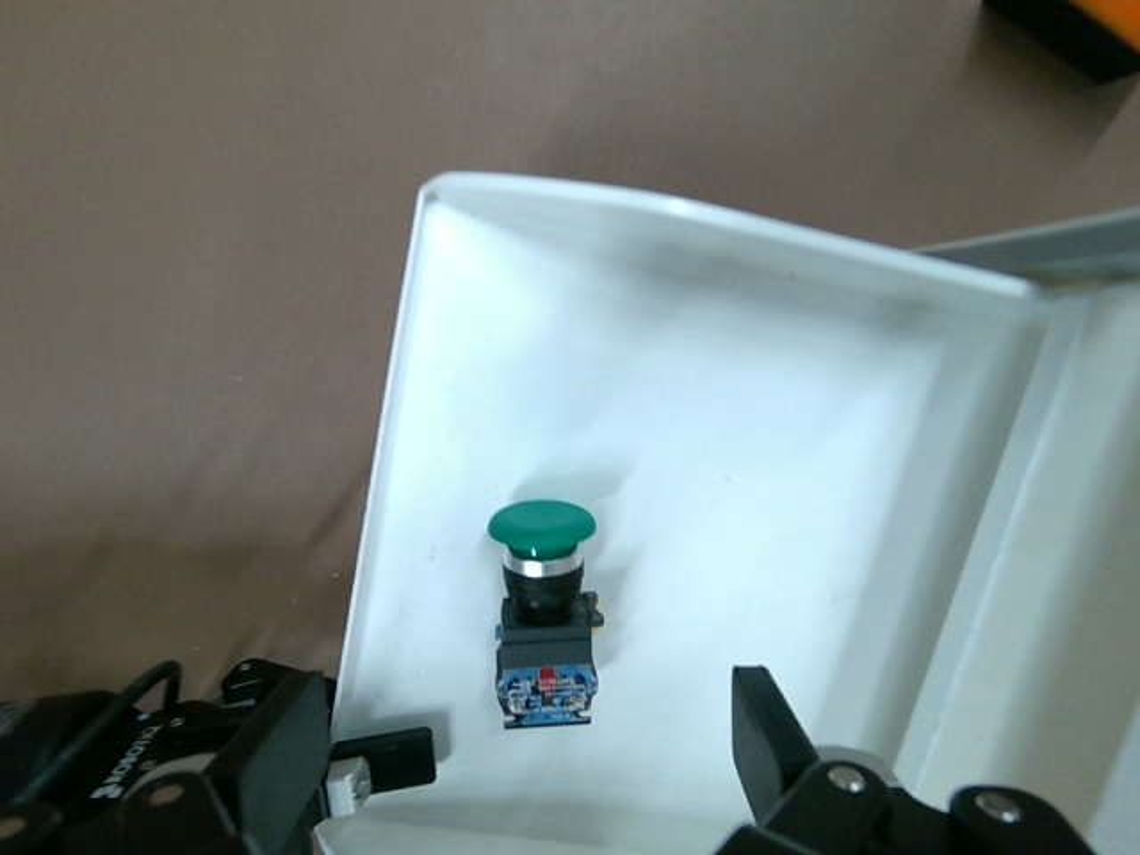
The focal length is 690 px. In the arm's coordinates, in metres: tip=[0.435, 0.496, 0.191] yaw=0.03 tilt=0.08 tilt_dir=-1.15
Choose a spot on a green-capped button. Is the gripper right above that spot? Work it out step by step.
Green-capped button: at (540, 529)
Spot straight below the gripper: (533, 560)
Error right in the image ≈ 0.002 m
Error up in the image ≈ 0.009 m
Image right, in the arm's axes = (cos(yaw), sin(yaw)) = (cos(0.03), sin(0.03)) = (1.000, 0.030)
Image up, in the arm's axes = (-sin(yaw), cos(yaw)) = (-0.030, 1.000)
Move = error right × image right + error up × image up = 0.002 × (1.000, 0.030) + 0.009 × (-0.030, 1.000) = (0.002, 0.009) m
Goal = tip + move = (0.435, 0.496) + (0.002, 0.009) = (0.437, 0.505) m
Length of the move = √(0.002² + 0.009²) = 0.009 m
Lined up (within 0.02 m)? 0.009 < 0.02, so yes
